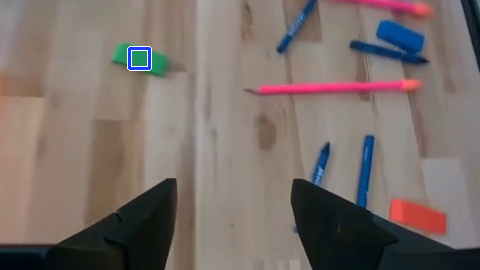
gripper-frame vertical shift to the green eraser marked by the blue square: up 1.8 in
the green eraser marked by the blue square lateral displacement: left 3.1 in
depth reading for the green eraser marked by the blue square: 9.8 in
